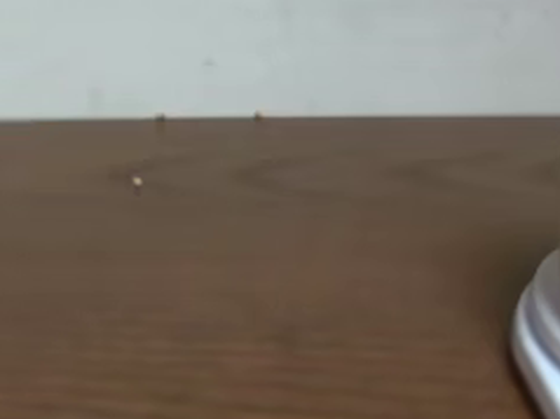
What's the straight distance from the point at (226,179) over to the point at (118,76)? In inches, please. 5.5
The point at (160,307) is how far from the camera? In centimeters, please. 38.7
